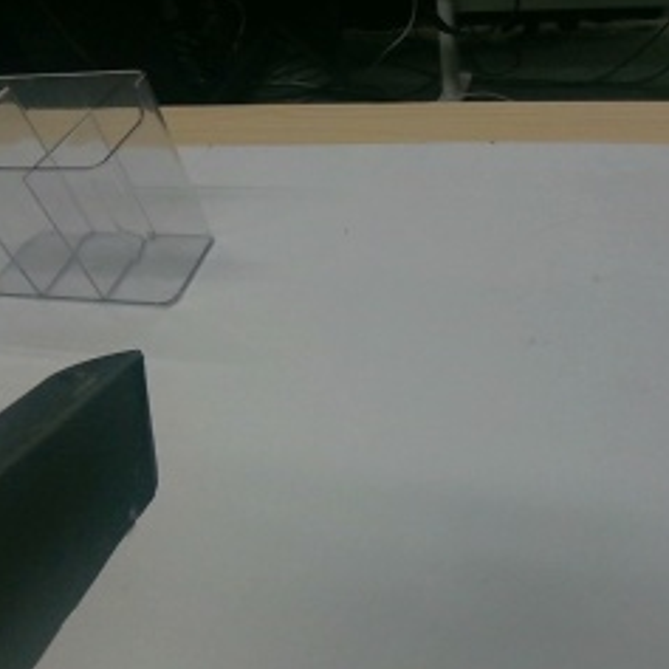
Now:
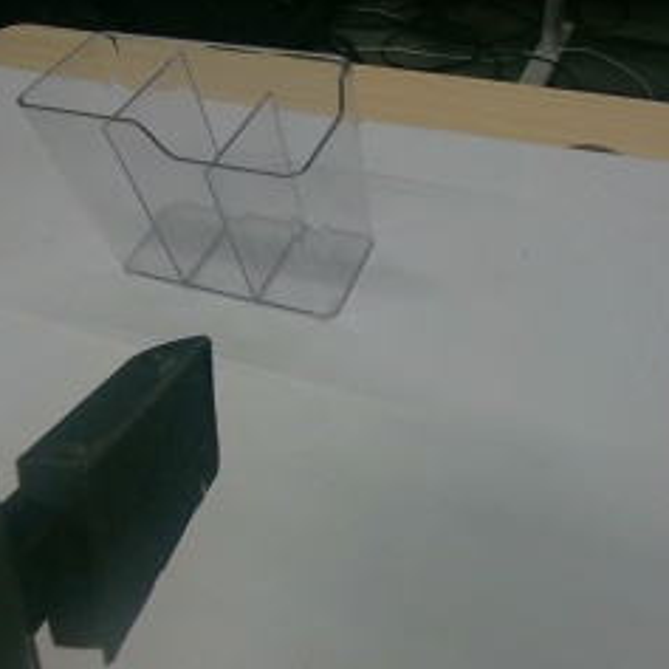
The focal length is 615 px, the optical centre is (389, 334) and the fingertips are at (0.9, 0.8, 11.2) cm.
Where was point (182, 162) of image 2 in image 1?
[2, 171]
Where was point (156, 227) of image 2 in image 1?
[13, 257]
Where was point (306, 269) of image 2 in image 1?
[150, 269]
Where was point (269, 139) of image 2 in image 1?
[87, 145]
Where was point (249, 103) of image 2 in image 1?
[75, 121]
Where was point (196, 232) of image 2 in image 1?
[51, 254]
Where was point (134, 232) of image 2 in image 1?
out of view
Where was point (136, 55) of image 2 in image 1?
out of view
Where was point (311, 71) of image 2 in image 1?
[124, 84]
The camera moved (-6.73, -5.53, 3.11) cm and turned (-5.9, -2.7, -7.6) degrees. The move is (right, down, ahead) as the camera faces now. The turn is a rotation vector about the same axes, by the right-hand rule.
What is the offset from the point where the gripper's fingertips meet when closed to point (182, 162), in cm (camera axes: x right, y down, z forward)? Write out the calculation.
In image 1: (2, 171)
Lens distortion: small
Corrected for the turn = (2, 171) rotated by (5.9, 2.7, 7.6) degrees = (57, 58)
Parallax in x = 57 − 182 = -125 px
Pixels from centre = 57 − 389 = -332 px
Depth = (focal length × move right − pixels from centre × move ahead) / parallax = (615 × (-6.73) − (-332) × 3.11) / (-125) = (-4138.95 − (-1032.52)) / (-125) = -3106.43 / (-125) = 24.9 cm
Right of the camera = (x − centre x) × depth / focal length = (182 − 389) × 24.9 / 615 = -8.4 cm
Down from the camera = (y − centre y) × depth / focal length = (162 − 334) × 24.9 / 615 = -7.0 cm
From the fingertips = (right, down, depth) − fingertips = (-8.4, -7.0, 24.9) − (0.9, 0.8, 11.2) = (-9.3, -7.8, 13.7) cm
Would closing now pinch that exact spot? no
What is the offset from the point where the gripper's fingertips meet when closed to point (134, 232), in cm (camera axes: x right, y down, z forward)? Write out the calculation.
In image 1: out of view, so can't triangulate
Depth ≈ 29.5 cm
Right of the camera = (x − centre x) × depth / focal length = (134 − 389) × 29.5 / 615 = -12.2 cm
Down from the camera = (y − centre y) × depth / focal length = (232 − 334) × 29.5 / 615 = -4.9 cm
From the fingertips = (right, down, depth) − fingertips = (-12.2, -4.9, 29.5) − (0.9, 0.8, 11.2) = (-13.1, -5.7, 18.3) cm
Would closing now pinch that exact spot? no
